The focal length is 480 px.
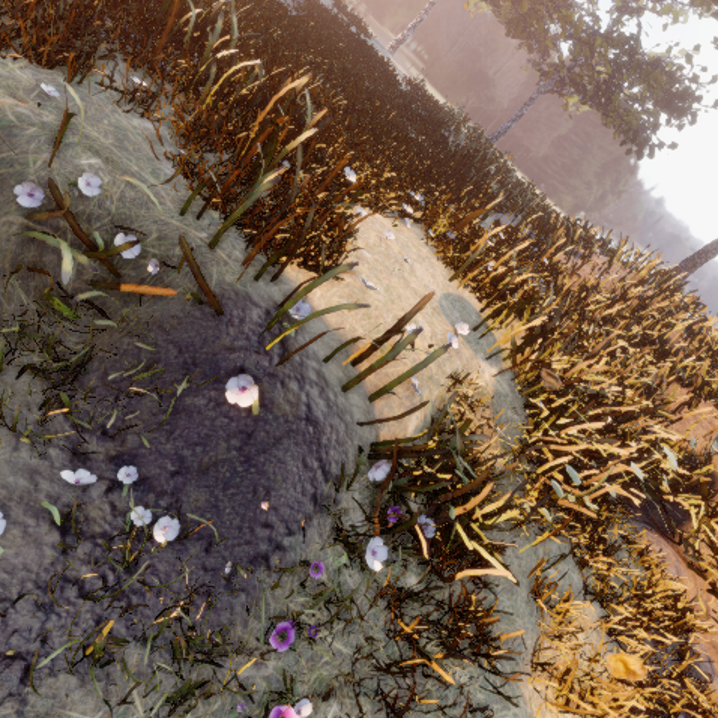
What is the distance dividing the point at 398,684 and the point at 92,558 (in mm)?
2549

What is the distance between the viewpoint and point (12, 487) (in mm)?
3678

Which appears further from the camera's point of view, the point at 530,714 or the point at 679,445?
the point at 679,445

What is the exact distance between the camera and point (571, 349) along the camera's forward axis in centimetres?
890

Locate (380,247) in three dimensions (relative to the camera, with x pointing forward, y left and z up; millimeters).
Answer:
(7725, -381, 1852)

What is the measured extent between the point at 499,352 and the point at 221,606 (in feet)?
17.0

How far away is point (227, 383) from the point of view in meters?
3.99

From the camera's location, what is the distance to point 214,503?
13.7 ft

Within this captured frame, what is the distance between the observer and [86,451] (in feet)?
13.6

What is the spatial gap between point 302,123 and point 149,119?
374 centimetres

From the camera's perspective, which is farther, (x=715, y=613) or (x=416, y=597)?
(x=715, y=613)

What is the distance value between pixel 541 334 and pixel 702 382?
6362 millimetres

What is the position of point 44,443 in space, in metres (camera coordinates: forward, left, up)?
(3.91, 2.36, -0.62)

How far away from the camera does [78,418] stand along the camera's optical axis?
4.25m

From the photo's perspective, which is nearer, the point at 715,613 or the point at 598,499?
the point at 598,499

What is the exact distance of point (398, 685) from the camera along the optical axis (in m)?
4.11

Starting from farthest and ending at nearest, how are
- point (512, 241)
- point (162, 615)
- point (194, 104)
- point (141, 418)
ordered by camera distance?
point (512, 241), point (194, 104), point (141, 418), point (162, 615)

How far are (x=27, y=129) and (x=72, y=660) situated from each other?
416cm

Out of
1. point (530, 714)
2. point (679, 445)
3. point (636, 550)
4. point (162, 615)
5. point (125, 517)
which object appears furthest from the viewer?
point (679, 445)

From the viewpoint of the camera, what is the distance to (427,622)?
175 inches

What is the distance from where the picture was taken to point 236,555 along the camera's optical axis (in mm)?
4044

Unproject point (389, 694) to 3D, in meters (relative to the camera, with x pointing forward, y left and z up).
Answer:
(4.07, -0.27, -2.67)

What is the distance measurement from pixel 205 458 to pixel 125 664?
1.45 meters
